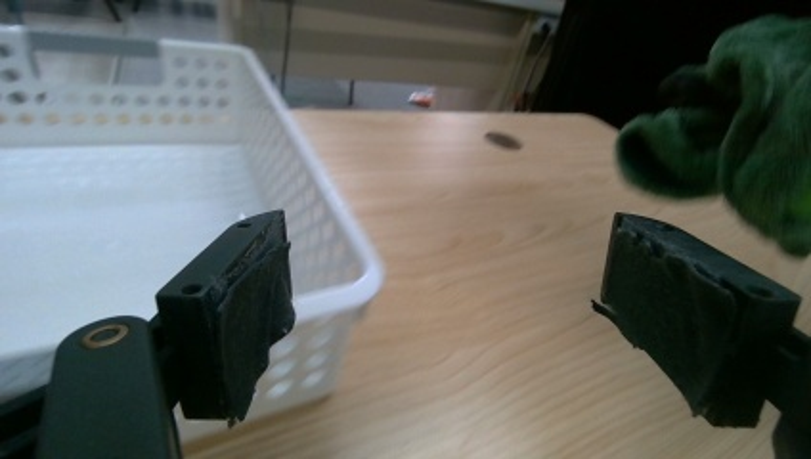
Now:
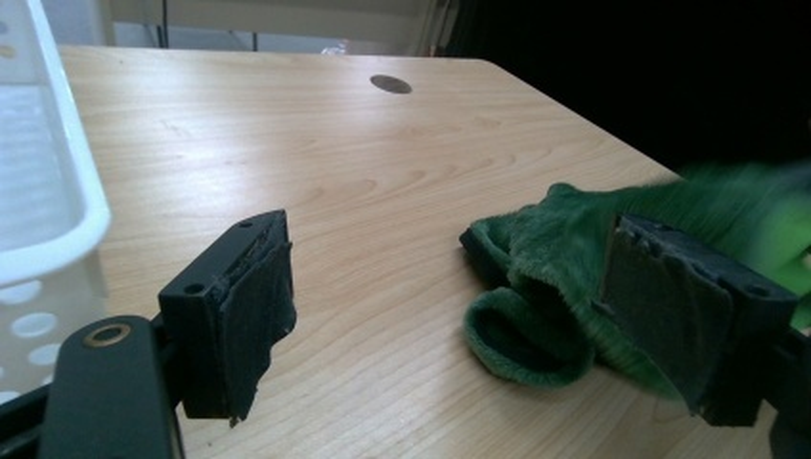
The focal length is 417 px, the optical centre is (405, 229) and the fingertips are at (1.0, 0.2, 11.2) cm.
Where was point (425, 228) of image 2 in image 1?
[551, 279]
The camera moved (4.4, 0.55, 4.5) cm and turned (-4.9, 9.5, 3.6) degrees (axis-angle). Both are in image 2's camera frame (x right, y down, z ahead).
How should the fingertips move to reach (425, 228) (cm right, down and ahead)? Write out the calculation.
In image 1: (551, 279)
Lens distortion: small
Without the rotation = (551, 279) rotated by (4.9, -9.5, -3.6) degrees = (478, 235)
Disparity in x = 478 − 425 = 53 px
Pixels from centre = 478 − 405 = 73 px
Depth = (focal length × move right − pixels from centre × move ahead) / disparity = (417 × 4.4 − 73 × 4.5) / 53 = (1834.8 − 328.5) / 53 = 1506.3 / 53 = 28.4 cm
Right of the camera = (x − centre x) × depth / focal length = (425 − 405) × 28.4 / 417 = 1.4 cm
Down from the camera = (y − centre y) × depth / focal length = (228 − 229) × 28.4 / 417 = -0.1 cm
From the fingertips = (right, down, depth) − fingertips = (1.4, -0.1, 28.4) − (1.0, 0.2, 11.2) = (0.4, -0.3, 17.2) cm
Between the fingers? no
